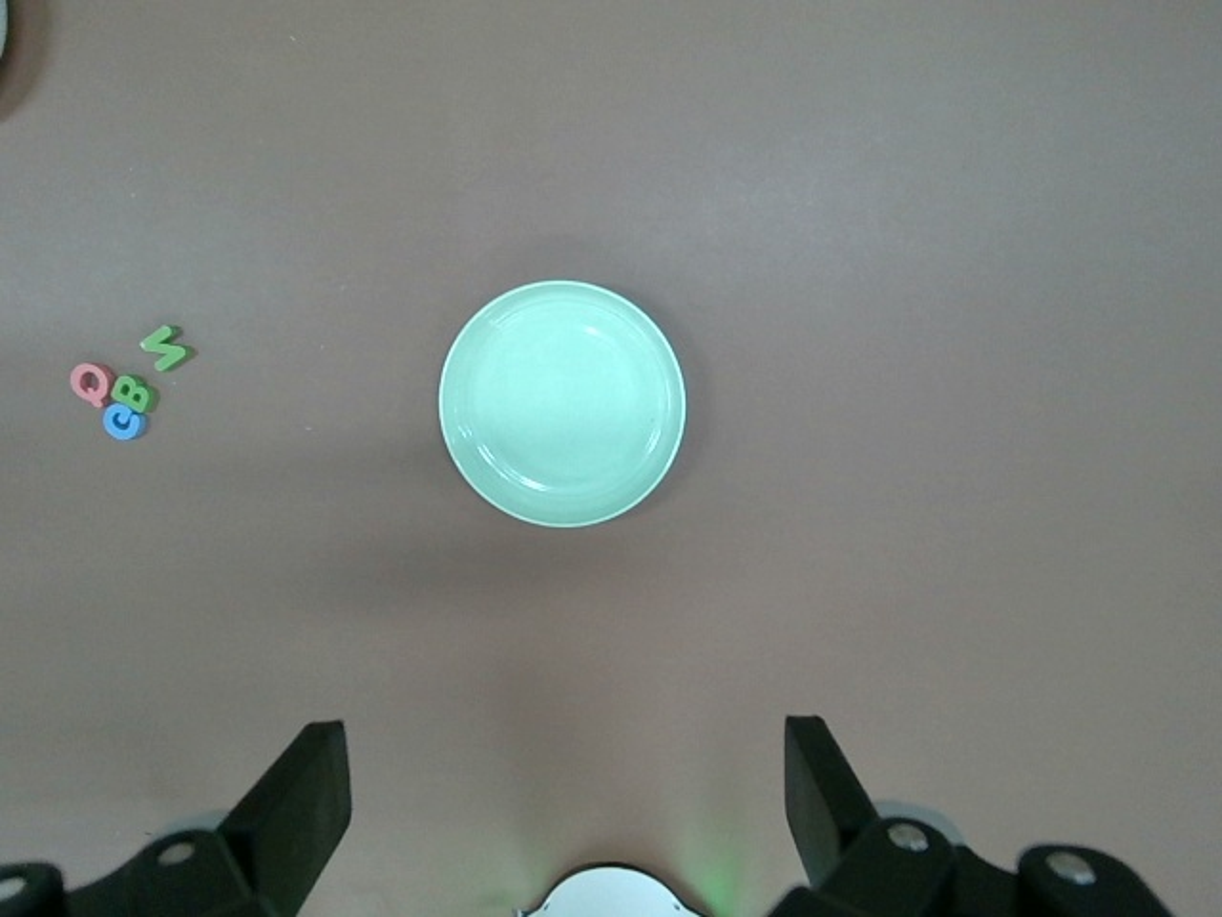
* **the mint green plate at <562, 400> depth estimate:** 61.4 cm
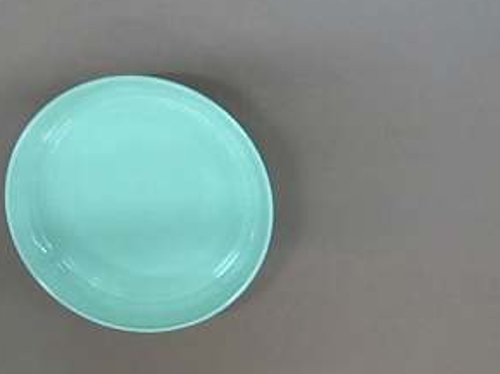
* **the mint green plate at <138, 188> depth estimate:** 51.0 cm
